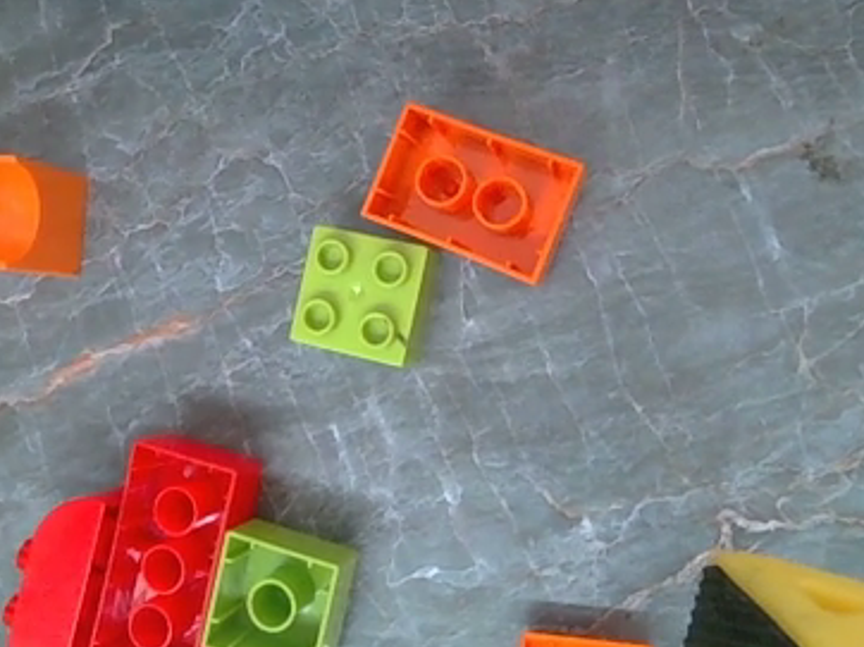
Question: Numbering the items starting from the image's right edge, which gets number 1, the orange brick at x=476, y=192 or the green brick at x=278, y=598?
Answer: The orange brick

Question: If the arm is centered on the orange brick at x=476, y=192 and needs to be centered on the green brick at x=278, y=598, does it move right or left in the camera view?
Answer: Left

Question: As the wrist camera sees it, which direction, left or right, brings the gripper toward contact with the red brick at x=173, y=562?
Answer: Left

